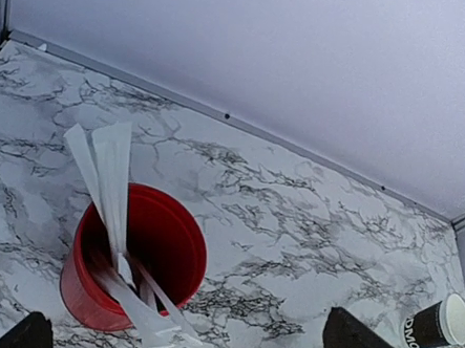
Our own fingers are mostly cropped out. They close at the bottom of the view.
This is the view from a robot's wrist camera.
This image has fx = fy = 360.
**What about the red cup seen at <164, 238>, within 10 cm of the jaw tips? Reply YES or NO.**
NO

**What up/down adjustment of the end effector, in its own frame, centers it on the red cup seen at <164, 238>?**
down 12.7 cm

